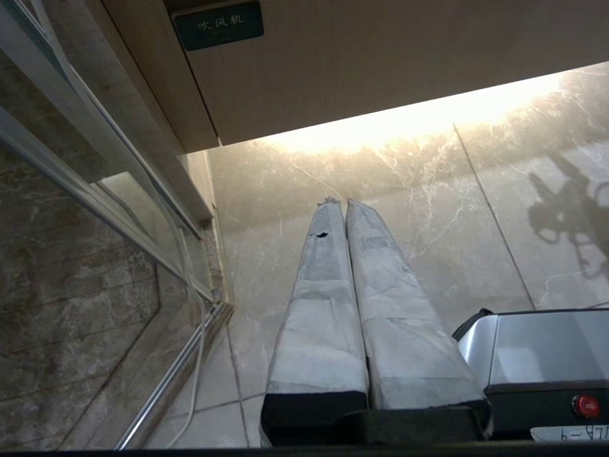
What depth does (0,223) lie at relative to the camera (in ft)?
2.72

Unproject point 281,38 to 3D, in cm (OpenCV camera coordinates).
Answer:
(-2.7, -23.3, 50.4)

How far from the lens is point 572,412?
0.48 meters

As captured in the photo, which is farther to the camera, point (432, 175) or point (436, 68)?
point (432, 175)

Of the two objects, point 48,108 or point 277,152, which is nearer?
point 48,108

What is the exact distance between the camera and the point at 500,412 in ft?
1.60

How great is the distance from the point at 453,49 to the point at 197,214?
50.9 cm

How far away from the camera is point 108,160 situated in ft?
1.33

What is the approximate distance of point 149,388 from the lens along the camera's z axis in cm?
68.9

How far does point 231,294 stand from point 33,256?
0.40 metres

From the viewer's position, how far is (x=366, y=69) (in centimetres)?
59.3

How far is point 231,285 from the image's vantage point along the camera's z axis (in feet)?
2.59

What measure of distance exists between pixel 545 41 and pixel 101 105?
2.095ft

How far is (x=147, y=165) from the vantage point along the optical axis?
1.747ft

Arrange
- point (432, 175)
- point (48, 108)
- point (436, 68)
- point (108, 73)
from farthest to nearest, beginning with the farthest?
point (432, 175), point (436, 68), point (108, 73), point (48, 108)

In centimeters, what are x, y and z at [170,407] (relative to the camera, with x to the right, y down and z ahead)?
(-23.1, 31.0, 69.7)

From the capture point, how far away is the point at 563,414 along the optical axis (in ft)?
1.59

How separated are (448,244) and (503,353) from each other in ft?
1.08

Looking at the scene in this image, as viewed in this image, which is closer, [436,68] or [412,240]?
[436,68]

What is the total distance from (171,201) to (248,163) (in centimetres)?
30.1

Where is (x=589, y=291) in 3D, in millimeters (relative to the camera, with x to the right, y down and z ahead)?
(546, 121, 766)

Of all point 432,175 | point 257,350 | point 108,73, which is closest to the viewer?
point 108,73

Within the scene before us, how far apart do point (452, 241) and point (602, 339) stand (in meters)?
0.34
